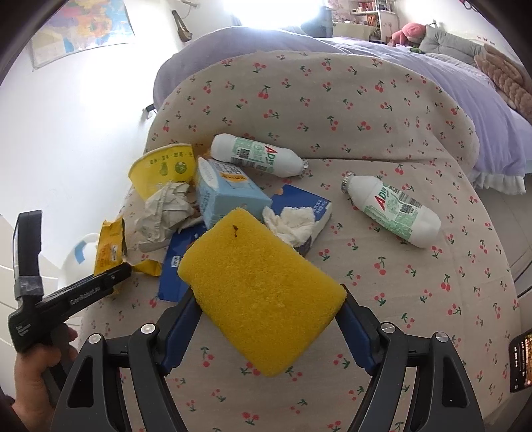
Is the sponge small enough across to fit a 40 mm opening?
no
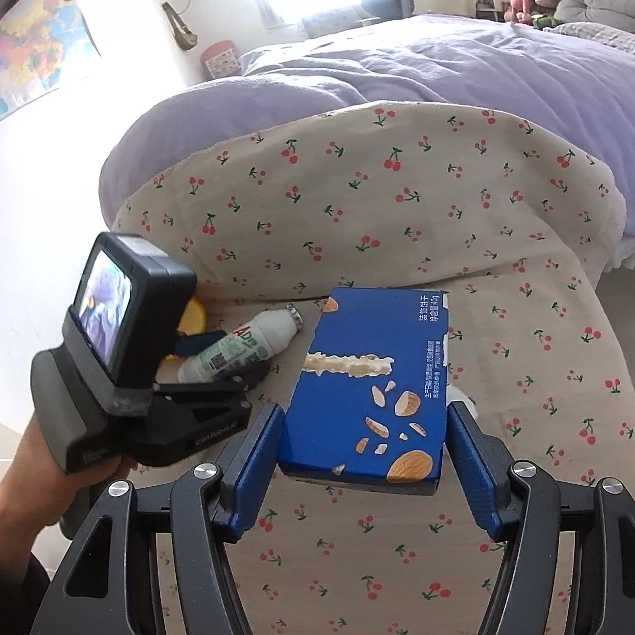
Is the blue biscuit box small enough across to fit a 30 mm opening?
no
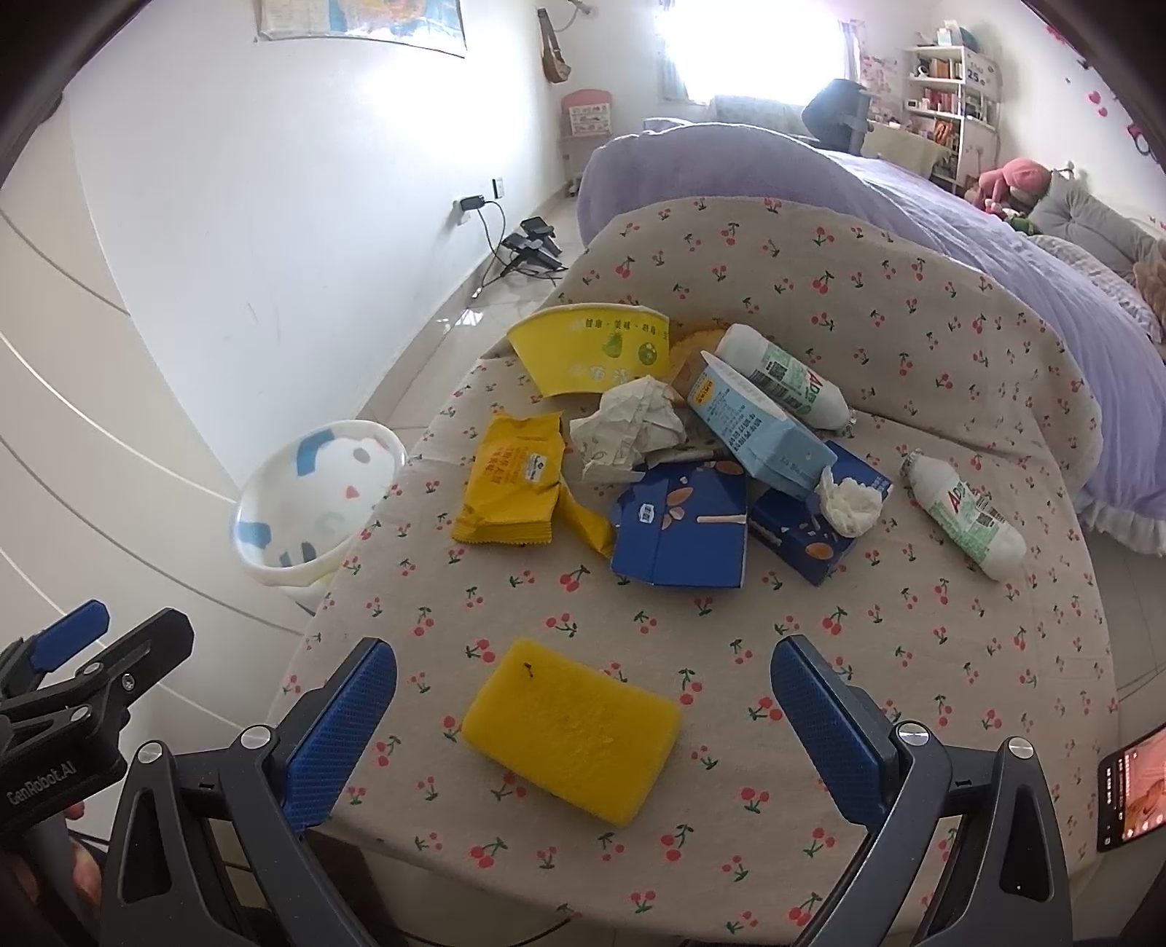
Is the yellow wrapper small enough across to fit a 30 mm opening?
no
